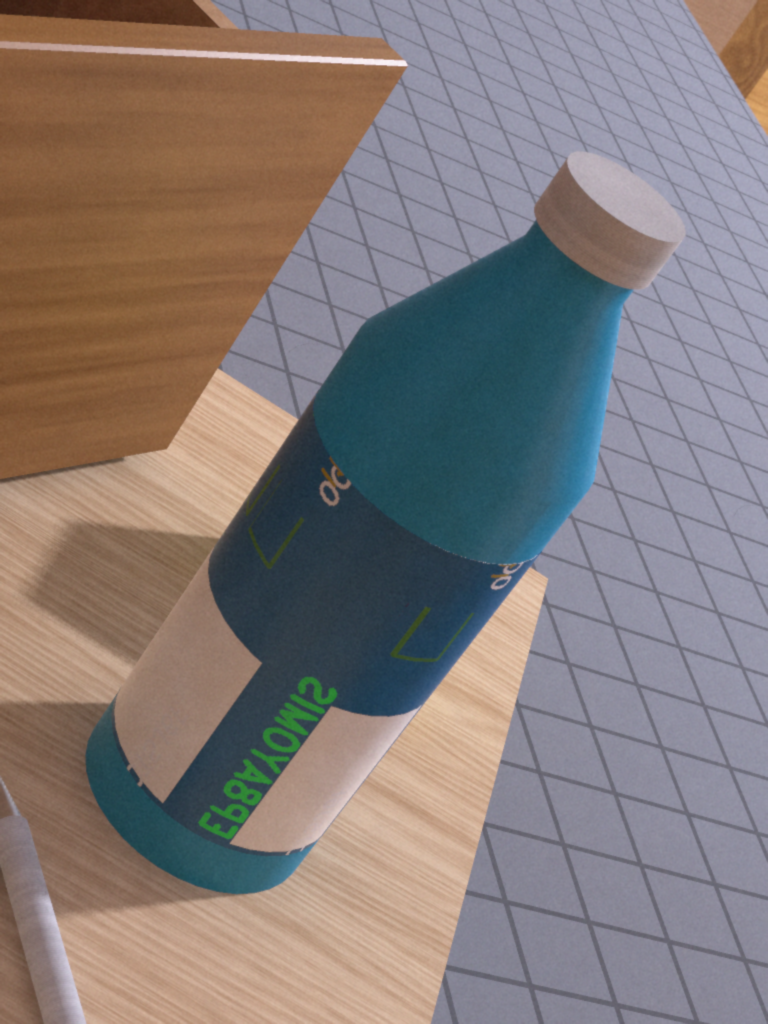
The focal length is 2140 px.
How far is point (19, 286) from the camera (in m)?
0.53
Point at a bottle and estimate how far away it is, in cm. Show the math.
Location: (378, 542)
Edge pixels: (136, 850), (646, 184)
Apparent span = √((646 - 136)² + (850 - 184)²) = 839 px
Actual span ≈ 20.1 cm
Depth = focal length × actual span / apparent span = 2140 × 20.1 / 839 = 51.3 cm
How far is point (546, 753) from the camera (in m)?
0.65
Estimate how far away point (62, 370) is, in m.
0.57
